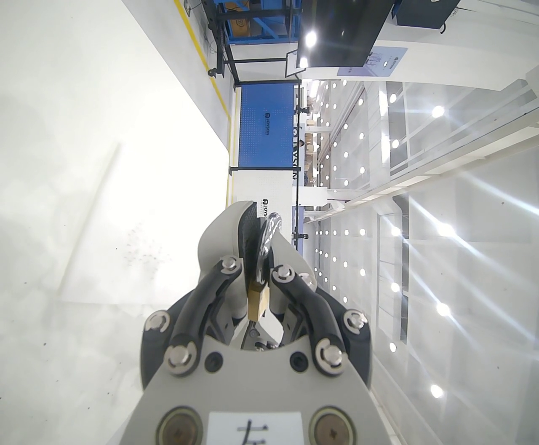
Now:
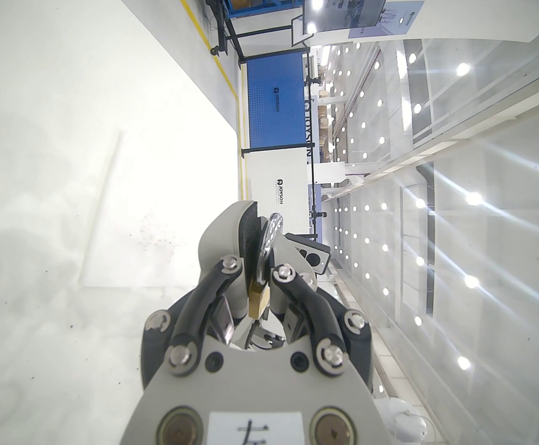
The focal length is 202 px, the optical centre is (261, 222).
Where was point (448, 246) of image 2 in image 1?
[422, 274]
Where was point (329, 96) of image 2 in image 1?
[315, 125]
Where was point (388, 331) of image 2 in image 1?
hidden
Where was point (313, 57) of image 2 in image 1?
[303, 89]
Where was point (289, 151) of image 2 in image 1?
[276, 173]
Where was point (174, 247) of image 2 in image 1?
[160, 263]
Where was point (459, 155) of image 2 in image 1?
[432, 189]
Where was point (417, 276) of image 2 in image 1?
[392, 302]
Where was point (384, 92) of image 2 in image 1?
[366, 126]
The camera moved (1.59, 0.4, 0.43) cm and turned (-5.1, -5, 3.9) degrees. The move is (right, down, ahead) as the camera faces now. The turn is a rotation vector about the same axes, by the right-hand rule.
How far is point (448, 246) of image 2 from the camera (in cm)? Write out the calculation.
In image 1: (422, 274)
Lens distortion: too large to triangulate
Depth: about 376.2 cm
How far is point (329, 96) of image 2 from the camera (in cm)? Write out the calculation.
In image 1: (315, 125)
Lens distortion: small
Corrected for the turn = (315, 125) rotated by (5.1, 5, -3.9) degrees = (330, 94)
Disparity in y = 94 - 96 = -2 px, too small to triangulate
Depth: about 587.4 cm
